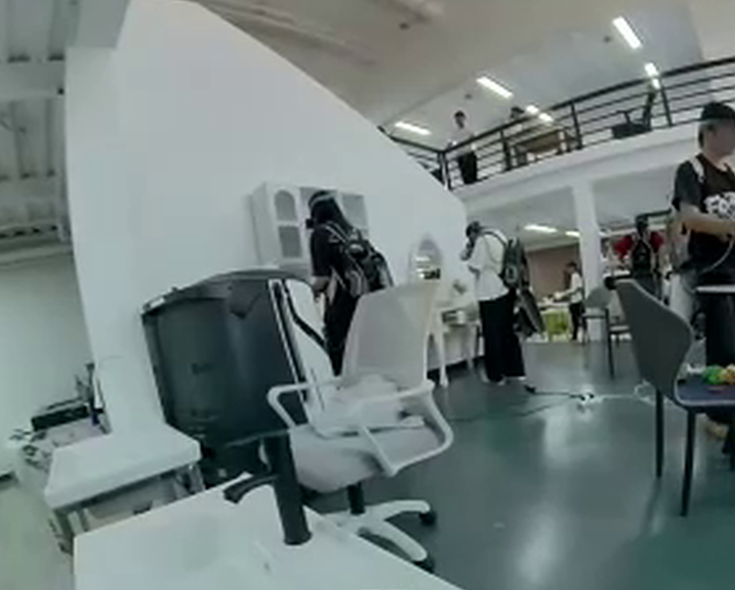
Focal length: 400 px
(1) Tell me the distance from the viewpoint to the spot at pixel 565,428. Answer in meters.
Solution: 1.99
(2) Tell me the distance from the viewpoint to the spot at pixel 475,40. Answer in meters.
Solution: 5.98
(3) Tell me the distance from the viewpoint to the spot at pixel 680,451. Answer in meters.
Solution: 1.39
